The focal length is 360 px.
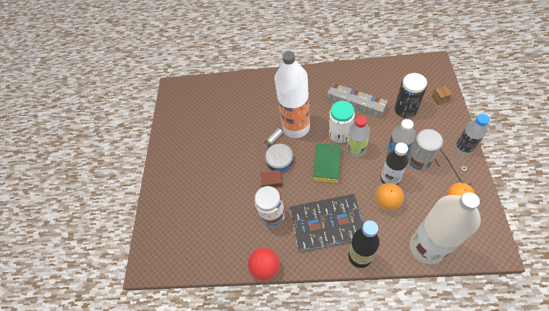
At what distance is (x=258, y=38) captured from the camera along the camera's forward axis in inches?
101.95

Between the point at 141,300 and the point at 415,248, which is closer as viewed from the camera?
the point at 415,248

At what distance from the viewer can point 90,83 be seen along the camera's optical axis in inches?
100.56

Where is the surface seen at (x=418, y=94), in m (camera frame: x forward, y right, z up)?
(1.025, 0.408, 0.171)

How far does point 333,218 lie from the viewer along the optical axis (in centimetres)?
97.9

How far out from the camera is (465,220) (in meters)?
0.69

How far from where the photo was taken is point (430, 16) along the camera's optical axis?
250.6 centimetres

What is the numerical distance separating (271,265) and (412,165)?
49.0 cm

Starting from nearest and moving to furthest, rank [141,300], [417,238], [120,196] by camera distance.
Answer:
[417,238]
[141,300]
[120,196]

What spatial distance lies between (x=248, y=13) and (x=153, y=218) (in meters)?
2.10

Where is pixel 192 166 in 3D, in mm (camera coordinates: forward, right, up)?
(1129, -255, -33)

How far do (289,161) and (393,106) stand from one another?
39.0 centimetres

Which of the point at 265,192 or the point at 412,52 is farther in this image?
the point at 412,52

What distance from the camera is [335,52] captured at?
2.44 m

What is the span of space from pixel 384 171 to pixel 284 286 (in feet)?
3.24

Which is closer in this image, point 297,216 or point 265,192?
point 265,192

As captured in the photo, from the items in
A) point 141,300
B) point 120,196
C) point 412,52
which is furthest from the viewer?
point 412,52

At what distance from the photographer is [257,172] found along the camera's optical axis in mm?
1093

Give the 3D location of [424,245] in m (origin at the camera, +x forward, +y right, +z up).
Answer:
(0.836, 0.346, -0.209)

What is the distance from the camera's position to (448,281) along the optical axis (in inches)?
65.49

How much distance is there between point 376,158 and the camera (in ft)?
3.51

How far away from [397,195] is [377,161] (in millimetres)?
155

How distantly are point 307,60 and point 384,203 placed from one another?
65.83 inches
